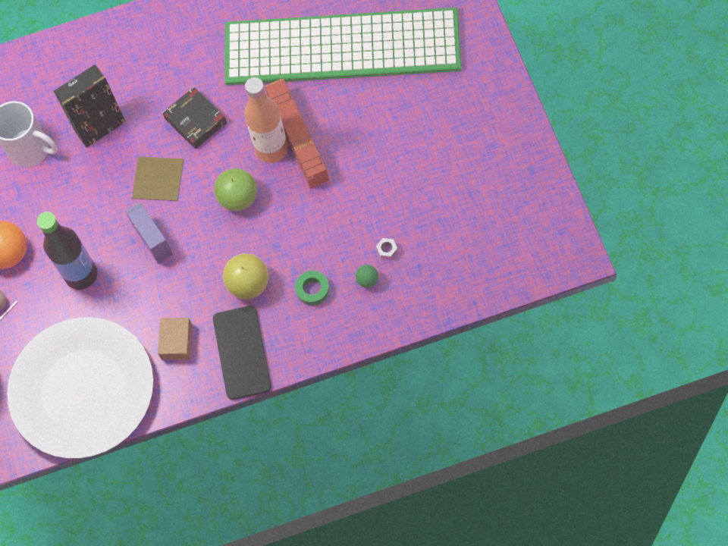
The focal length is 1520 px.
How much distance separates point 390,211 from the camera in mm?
2675

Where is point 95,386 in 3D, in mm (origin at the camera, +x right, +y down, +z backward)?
(-457, 193, -2586)

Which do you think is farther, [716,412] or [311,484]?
[311,484]

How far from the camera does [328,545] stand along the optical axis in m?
2.236

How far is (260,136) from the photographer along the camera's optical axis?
8.632ft

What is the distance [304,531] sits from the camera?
6.938 feet

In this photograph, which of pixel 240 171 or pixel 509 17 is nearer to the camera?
pixel 240 171

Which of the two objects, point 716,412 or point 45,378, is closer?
point 716,412

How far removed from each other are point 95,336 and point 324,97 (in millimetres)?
601

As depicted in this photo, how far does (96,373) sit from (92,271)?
182 millimetres

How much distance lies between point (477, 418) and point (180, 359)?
3.580 ft

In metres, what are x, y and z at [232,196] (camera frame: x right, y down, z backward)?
(-0.229, -0.133, -2.639)

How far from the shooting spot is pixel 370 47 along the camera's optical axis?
9.134ft

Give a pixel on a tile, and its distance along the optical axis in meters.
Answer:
[158,178], 2.729 meters

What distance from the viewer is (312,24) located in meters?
2.811

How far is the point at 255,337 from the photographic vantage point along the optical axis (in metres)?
2.594

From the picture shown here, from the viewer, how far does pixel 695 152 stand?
3.721m

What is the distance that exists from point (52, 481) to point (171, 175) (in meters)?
1.096

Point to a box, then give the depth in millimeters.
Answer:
(149,232), 2618 millimeters
